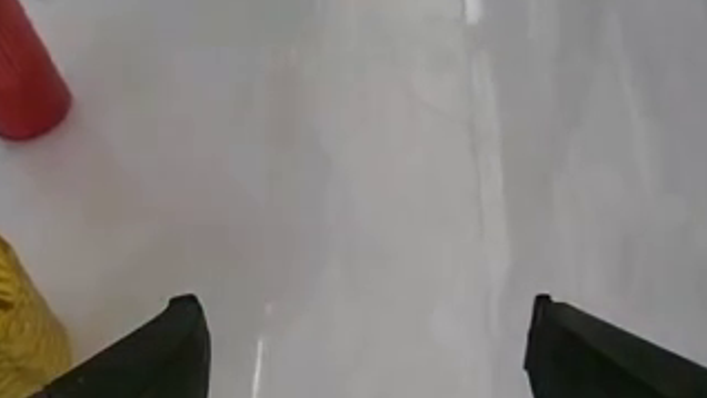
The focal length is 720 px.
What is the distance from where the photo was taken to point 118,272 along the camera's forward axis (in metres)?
0.357

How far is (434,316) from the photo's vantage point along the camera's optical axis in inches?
13.18

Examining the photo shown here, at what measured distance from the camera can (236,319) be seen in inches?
13.36

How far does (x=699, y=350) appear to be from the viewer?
1.049ft

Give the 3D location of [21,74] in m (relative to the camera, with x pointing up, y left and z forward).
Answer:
(0.071, 0.190, 0.399)

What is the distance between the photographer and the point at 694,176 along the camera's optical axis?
1.212 feet

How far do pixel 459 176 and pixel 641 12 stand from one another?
0.162 m

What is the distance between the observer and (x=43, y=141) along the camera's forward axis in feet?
1.340

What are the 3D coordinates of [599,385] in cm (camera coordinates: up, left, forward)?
(-2.2, -2.9, 8.6)

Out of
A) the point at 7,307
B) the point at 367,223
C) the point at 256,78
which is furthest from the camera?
the point at 256,78

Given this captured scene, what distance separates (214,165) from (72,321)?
110 mm

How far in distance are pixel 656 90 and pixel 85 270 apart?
319 millimetres

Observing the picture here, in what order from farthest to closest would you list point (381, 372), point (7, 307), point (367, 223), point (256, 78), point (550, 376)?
point (256, 78) → point (367, 223) → point (381, 372) → point (7, 307) → point (550, 376)

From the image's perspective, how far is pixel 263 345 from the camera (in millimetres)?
331

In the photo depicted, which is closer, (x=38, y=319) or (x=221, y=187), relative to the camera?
(x=38, y=319)

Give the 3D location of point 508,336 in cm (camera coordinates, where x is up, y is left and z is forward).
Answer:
(-6.2, -6.8, 32.8)

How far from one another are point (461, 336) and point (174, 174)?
6.92 inches

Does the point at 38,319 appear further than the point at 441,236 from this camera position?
No

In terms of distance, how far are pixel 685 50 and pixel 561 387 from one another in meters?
0.375

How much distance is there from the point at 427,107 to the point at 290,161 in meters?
0.083

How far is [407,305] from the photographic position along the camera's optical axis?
33.9 centimetres

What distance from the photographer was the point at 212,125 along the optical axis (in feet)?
1.336

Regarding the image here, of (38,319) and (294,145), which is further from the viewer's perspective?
(294,145)
